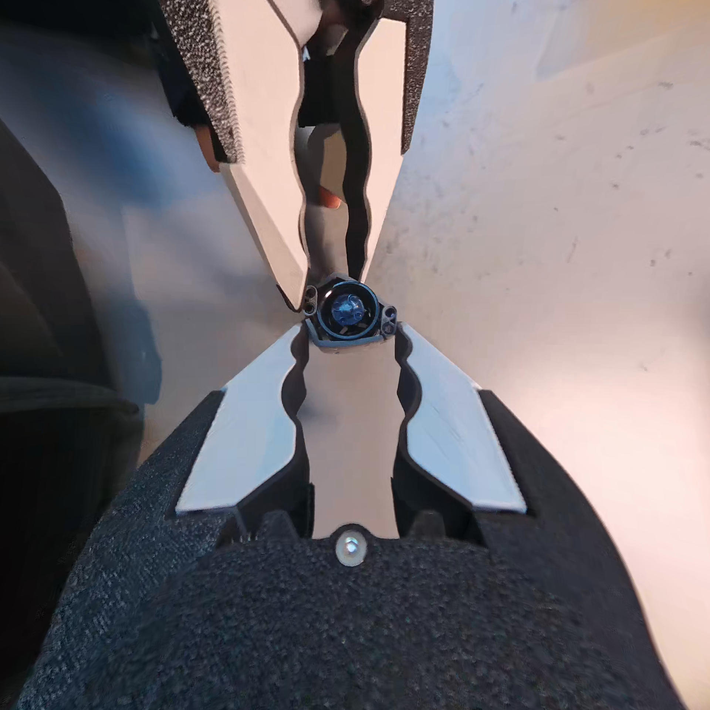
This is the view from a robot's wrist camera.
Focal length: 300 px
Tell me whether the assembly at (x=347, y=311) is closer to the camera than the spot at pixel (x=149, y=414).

yep

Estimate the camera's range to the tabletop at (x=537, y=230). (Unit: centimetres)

~18.8 centimetres

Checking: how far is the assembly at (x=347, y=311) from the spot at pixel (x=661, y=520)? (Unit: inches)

~9.7 inches

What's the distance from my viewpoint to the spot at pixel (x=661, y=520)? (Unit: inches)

~7.6 inches

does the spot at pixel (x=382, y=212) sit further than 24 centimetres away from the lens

nope

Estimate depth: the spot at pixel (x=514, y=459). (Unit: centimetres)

~7.2 centimetres

